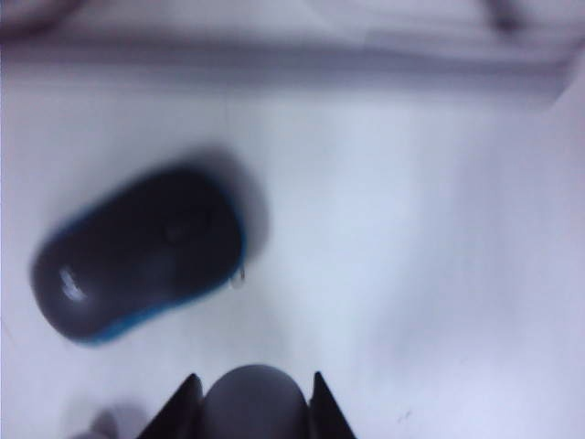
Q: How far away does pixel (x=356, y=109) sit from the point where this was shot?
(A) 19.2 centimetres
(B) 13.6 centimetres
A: A
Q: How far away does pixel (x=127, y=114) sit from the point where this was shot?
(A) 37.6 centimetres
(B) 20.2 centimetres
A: B
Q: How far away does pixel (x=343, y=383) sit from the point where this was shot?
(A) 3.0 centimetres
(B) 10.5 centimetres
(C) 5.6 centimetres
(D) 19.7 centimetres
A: D
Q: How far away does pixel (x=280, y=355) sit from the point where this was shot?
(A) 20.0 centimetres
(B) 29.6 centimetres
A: A
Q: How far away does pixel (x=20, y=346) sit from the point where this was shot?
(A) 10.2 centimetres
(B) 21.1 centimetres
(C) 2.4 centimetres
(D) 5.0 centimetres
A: B
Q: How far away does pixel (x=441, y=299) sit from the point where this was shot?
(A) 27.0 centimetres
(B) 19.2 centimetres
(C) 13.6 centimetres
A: B
